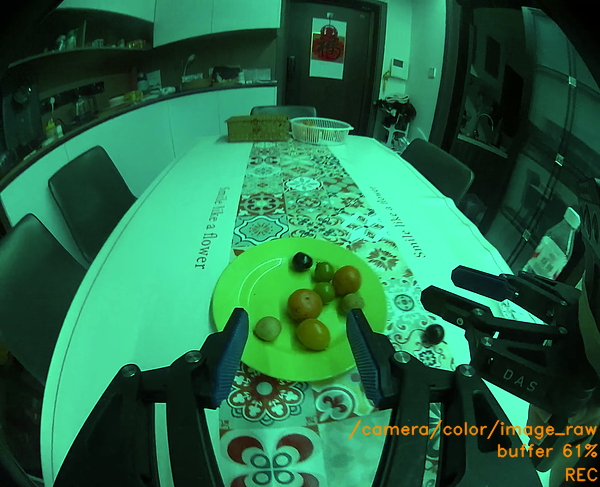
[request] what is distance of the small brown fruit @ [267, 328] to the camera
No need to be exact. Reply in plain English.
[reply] 24cm, roughly.
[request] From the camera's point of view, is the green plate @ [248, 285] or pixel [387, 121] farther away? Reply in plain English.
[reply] Looks like pixel [387, 121].
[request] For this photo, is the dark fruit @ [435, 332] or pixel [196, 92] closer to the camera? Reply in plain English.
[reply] The dark fruit @ [435, 332].
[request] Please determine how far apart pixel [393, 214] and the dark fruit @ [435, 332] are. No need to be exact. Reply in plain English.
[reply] Around 31cm.
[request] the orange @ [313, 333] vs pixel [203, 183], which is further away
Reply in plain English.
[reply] I think pixel [203, 183].
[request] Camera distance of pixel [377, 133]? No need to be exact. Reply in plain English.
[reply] About 199cm from the camera.
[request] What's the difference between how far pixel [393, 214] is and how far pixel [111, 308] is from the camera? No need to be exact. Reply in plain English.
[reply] Estimated 22cm.
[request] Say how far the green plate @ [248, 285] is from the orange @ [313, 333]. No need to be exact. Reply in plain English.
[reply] Somewhere around 12cm.
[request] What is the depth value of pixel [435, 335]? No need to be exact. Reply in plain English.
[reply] Pixel [435, 335] sits about 24cm away.
